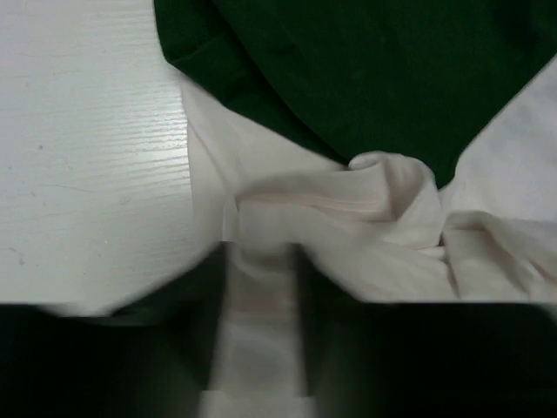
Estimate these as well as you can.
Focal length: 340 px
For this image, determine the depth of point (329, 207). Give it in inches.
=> Approximately 7.6 inches
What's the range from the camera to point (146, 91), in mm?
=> Approximately 193 millimeters
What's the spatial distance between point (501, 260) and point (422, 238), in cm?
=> Approximately 5.0 centimeters
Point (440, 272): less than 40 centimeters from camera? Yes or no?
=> Yes
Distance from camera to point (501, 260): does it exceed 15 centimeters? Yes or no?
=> Yes
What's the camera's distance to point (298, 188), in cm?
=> Approximately 18.9 centimeters
